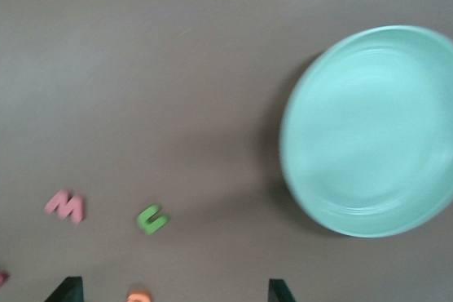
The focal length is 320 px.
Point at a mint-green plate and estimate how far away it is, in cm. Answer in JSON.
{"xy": [370, 131], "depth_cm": 31.6}
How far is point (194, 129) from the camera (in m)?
0.307
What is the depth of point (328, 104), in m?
0.305
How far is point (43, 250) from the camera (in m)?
0.322
